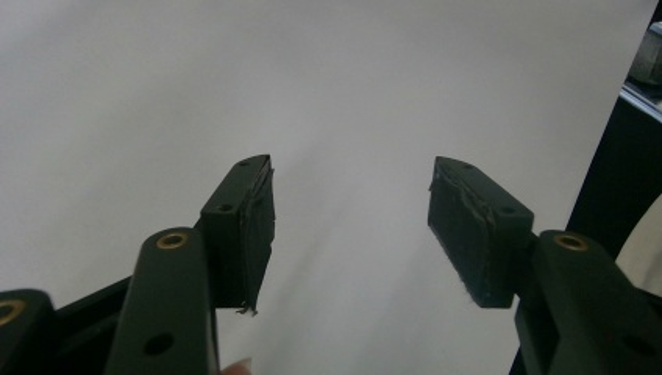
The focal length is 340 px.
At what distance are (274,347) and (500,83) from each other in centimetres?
21.7

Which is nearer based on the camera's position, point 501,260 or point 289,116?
point 501,260

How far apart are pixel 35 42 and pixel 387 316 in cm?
24.2

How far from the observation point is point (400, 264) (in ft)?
0.588

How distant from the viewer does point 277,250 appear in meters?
0.171

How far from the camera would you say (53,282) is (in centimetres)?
15.1

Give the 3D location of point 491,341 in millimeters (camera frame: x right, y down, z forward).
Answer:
(82, 79, 174)

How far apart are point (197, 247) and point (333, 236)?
109 mm

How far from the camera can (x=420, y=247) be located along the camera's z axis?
184mm

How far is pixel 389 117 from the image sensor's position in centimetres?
20.7

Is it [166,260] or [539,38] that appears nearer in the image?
[166,260]

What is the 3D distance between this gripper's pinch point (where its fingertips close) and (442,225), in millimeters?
34

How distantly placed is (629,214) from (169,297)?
0.898ft

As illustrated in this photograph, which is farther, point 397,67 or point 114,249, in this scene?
point 397,67

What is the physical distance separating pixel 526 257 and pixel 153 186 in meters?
0.165

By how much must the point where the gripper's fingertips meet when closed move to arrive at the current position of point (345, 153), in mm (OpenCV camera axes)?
(4, -15, 87)

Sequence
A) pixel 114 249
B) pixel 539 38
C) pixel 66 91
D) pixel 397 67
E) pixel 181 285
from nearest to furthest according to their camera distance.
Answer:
pixel 181 285
pixel 114 249
pixel 66 91
pixel 397 67
pixel 539 38

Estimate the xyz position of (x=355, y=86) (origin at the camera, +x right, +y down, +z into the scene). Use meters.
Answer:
(0.015, -0.063, 0.211)

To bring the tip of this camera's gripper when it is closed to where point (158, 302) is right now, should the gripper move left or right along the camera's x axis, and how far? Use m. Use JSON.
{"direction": "left", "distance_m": 0.035}

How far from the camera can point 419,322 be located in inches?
6.74

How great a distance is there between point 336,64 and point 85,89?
0.143 meters

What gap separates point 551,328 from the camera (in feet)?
0.221

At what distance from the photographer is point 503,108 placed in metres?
0.225

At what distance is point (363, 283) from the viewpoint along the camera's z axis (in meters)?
0.173

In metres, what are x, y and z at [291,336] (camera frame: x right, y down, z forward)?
(-0.019, 0.070, 0.159)

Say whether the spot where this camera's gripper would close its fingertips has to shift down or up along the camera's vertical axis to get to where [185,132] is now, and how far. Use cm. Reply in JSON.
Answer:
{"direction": "up", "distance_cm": 2.6}

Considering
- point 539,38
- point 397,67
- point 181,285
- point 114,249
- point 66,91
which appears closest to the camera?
point 181,285
